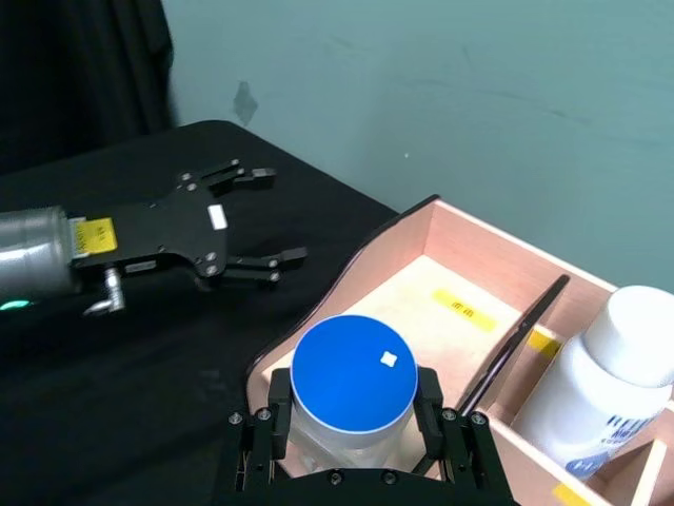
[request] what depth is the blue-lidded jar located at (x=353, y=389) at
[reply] approx. 147 mm
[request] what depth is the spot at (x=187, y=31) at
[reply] approx. 723 mm
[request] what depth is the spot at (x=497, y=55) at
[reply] approx. 383 mm
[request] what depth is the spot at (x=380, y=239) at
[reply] approx. 288 mm
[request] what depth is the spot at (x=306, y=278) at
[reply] approx. 446 mm
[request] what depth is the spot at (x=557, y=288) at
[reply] approx. 260 mm
